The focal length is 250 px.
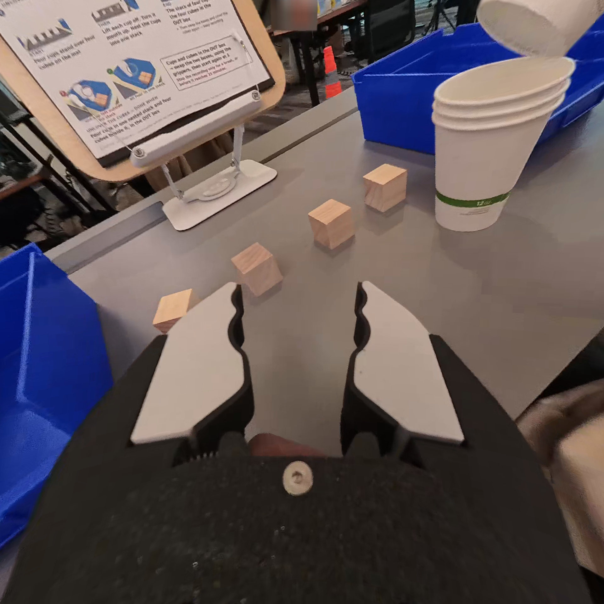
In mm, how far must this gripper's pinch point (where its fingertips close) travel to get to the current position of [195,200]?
476

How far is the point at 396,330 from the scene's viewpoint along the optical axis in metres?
0.092

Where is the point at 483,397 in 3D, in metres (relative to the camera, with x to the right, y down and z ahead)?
(0.049, 0.026, 0.069)

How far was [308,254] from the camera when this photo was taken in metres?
0.324

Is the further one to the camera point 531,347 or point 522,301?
point 522,301

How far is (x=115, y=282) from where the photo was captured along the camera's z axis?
41.0 cm

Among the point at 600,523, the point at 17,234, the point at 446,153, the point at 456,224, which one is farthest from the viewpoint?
the point at 17,234

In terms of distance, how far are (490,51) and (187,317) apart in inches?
24.85

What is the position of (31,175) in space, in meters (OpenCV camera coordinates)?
(-1.761, -0.824, 1.648)

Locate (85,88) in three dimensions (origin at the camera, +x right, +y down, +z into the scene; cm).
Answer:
(-27.6, -27.1, 32.2)

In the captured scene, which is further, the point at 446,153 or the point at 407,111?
the point at 407,111

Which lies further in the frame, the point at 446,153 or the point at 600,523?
the point at 446,153

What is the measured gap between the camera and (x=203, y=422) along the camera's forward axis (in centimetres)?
6.3

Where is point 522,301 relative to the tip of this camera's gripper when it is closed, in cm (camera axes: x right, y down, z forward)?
(18.6, 0.9, 6.9)

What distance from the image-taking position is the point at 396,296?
25.0 cm

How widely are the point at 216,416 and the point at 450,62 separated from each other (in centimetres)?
68.6

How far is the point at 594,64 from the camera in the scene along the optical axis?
1.113ft

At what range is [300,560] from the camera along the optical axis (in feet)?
0.130

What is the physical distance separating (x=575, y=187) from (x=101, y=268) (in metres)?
0.683

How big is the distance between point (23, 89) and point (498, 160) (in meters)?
0.526

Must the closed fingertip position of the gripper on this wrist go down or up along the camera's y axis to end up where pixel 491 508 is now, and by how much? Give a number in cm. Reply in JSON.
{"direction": "down", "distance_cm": 4.9}

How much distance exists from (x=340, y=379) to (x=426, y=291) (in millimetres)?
119

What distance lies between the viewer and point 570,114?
29.3 centimetres

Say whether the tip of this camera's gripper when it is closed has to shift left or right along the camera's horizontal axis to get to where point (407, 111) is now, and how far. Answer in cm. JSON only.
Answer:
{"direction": "right", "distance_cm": 15.9}

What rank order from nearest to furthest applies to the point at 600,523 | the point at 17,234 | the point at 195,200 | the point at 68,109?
1. the point at 600,523
2. the point at 68,109
3. the point at 195,200
4. the point at 17,234

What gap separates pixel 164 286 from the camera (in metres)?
0.366

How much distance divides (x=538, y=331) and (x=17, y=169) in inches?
105.51
